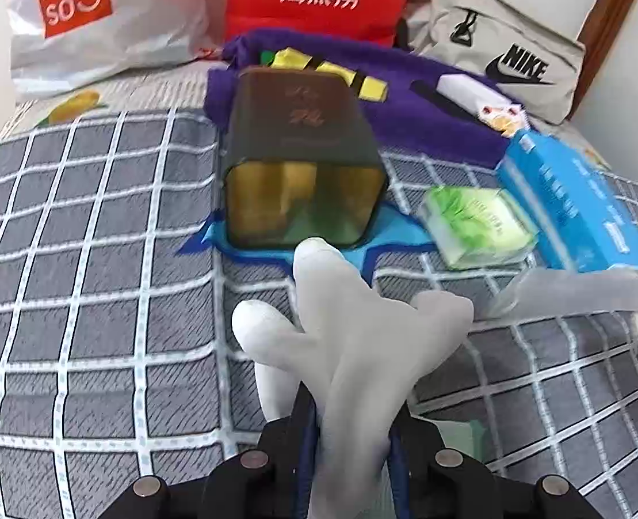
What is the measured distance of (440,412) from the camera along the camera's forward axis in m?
0.148

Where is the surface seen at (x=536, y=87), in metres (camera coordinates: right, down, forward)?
(0.333, -0.286, 0.435)

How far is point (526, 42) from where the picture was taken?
0.399m

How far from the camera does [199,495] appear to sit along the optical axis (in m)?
0.064

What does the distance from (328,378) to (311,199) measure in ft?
0.329

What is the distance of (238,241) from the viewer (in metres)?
0.191

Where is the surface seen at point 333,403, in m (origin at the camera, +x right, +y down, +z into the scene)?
(0.004, 0.040, 0.092)

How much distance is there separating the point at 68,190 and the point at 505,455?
0.316 meters

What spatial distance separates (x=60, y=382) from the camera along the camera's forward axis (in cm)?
12.6

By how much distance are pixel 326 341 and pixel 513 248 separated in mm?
163

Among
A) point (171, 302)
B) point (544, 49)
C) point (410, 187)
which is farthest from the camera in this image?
point (544, 49)

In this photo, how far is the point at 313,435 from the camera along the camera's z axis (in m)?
0.089

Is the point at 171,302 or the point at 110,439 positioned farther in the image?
the point at 171,302

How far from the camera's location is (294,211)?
0.588ft

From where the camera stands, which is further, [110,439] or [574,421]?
[574,421]

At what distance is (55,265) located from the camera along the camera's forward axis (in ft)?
0.549

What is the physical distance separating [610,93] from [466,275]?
737 millimetres

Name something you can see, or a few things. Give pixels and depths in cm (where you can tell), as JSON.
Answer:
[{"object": "beige Nike bag", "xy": [504, 52], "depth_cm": 40.2}, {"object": "white cloth glove", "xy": [347, 328], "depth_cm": 10.5}, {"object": "dark tin", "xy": [301, 154], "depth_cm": 15.8}, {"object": "white Miniso bag", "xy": [88, 11]}, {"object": "green tissue pack", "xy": [481, 230], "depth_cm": 20.6}, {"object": "blue tissue box", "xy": [573, 201], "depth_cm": 20.6}]
